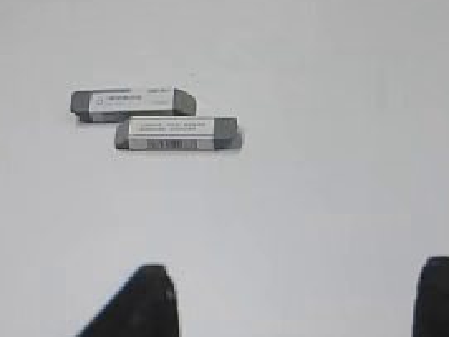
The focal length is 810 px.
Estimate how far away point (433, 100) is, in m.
0.437
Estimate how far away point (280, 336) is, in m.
0.359
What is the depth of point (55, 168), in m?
0.413
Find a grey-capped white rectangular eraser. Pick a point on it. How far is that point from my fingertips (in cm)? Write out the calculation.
Where the fingertips would meet: at (300, 327), depth ~ 12.1 cm
Grey-capped white rectangular eraser: at (111, 103), depth ~ 42.6 cm
Ahead = object depth - fingertip depth = 42.6 - 12.1 = 30.5 cm
Right of the fingertips ~ -10.2 cm
Down from the fingertips ~ -5.3 cm
Total distance = sqrt(ahead**2 + right**2 + down**2) = sqrt(30.5**2 + (-10.2)**2 + (-5.3)**2) = 32.6 cm
